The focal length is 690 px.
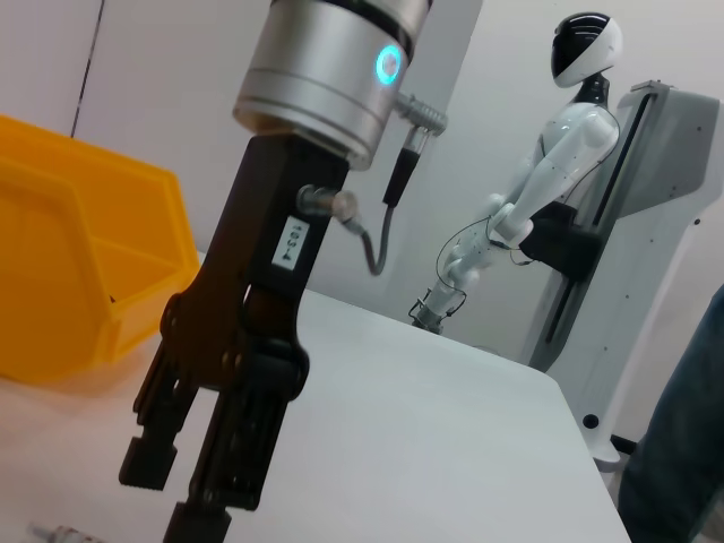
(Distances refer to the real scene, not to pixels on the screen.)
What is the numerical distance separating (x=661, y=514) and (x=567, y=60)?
1.282 metres

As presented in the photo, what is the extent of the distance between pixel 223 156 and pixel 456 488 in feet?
1.637

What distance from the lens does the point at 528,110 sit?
235.5 centimetres

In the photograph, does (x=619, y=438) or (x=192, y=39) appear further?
(x=619, y=438)

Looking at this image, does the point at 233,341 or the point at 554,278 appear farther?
the point at 554,278

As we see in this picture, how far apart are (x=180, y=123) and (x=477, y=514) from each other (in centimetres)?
56.3

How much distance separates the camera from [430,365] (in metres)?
0.644

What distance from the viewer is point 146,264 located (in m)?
0.485

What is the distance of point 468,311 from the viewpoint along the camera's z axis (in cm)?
252.3

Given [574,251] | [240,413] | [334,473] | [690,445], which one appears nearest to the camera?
[240,413]

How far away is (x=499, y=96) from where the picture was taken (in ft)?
7.715

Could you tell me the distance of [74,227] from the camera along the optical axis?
0.351m

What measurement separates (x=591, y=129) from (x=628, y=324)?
0.576 meters

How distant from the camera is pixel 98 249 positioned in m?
0.489

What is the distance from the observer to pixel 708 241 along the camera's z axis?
2.531 m

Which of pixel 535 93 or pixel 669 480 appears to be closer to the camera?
pixel 669 480

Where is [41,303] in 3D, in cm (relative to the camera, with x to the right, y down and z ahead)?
(-16.5, 1.6, 36.7)

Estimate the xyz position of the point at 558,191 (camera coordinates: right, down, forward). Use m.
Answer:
(0.525, -0.213, 1.784)

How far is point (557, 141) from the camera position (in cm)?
182.7

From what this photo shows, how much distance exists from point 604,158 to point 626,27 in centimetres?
65.4

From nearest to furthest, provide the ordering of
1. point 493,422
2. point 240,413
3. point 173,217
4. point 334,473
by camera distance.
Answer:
point 240,413, point 334,473, point 173,217, point 493,422

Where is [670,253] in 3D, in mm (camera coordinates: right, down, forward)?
(851, -55, 1874)

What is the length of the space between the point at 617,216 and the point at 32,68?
159.0 centimetres
